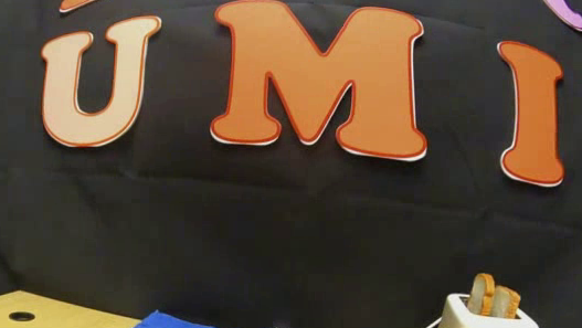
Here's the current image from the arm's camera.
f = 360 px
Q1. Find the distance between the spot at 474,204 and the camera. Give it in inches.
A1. roughly 22.4 inches

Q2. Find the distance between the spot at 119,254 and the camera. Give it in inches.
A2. roughly 23.8 inches

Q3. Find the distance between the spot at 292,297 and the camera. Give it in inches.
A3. roughly 23.0 inches

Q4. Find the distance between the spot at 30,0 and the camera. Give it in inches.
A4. roughly 27.6 inches

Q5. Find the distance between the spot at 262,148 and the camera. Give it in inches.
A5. roughly 23.8 inches

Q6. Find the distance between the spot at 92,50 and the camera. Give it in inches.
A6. roughly 25.9 inches

